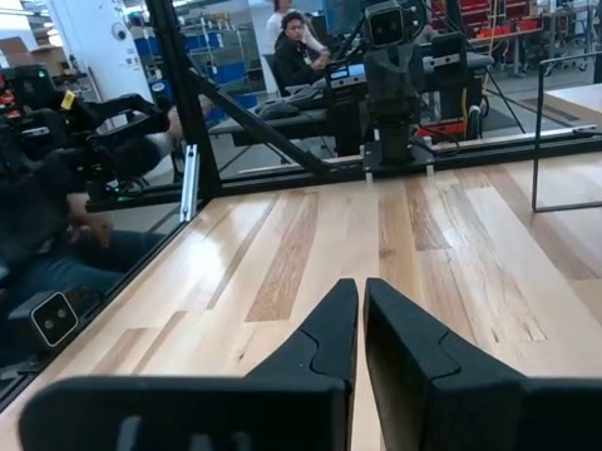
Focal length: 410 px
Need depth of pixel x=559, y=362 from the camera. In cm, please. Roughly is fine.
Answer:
28 cm.
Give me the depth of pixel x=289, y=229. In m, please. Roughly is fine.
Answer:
0.59 m.
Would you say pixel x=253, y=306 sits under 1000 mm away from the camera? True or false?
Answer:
True.
